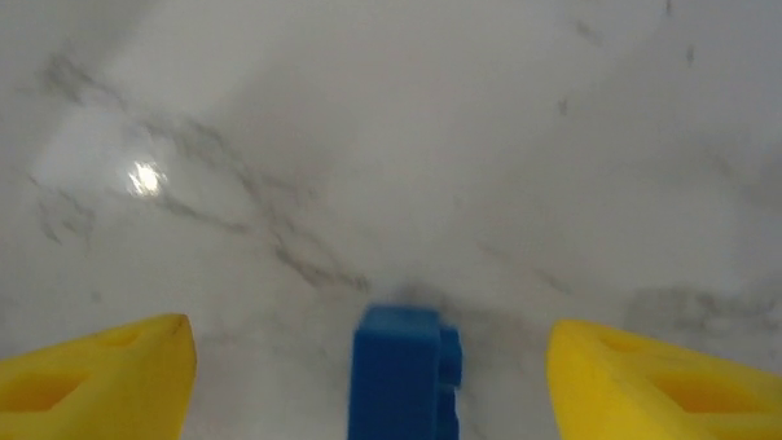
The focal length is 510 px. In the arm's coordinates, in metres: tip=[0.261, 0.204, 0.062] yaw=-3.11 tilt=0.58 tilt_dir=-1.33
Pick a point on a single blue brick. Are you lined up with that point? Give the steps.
Single blue brick: pixel (403, 377)
Spot straight below the gripper: (384, 321)
Gap right in the picture ≈ 0.005 m
Gap up in the picture ≈ -0.011 m
Picture right, in the arm's axes = (cos(yaw), sin(yaw)) = (cos(-3.11), sin(-3.11)) = (-1.000, -0.032)
Picture up, in the arm's axes = (-sin(yaw), cos(yaw)) = (0.032, -1.000)
Move = gap right × picture right + gap up × picture up = 0.005 × (-1.000, -0.032) + (-0.011) × (0.032, -1.000) = (-0.005, 0.011) m
New position = tip + move = (0.261, 0.204) + (-0.005, 0.011) = (0.256, 0.215) m
Distance to move = √((-0.005)² + 0.011²) = 0.012 m
Lined up (within 0.02 m)? 0.012 < 0.02, so yes
